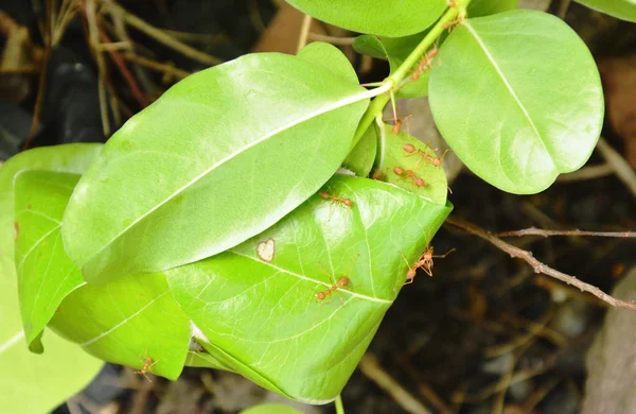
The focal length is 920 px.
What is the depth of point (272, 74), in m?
0.196
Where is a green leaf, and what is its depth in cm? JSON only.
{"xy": [211, 164], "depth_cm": 19.2}
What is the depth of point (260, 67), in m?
0.196
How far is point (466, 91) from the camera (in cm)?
19.7
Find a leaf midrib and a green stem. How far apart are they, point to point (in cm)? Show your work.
Leaf midrib: pixel (237, 153), depth ≈ 19.3 cm
Green stem: pixel (402, 73), depth ≈ 20.7 cm
Offset in the image plane ≈ 4.0 cm
Depth offset = 20.7 - 19.3 = 1.4 cm
Total distance = sqrt(offset in the image plane^2 + depth offset^2) = sqrt(4.0^2 + 1.4^2) = 4.2 cm
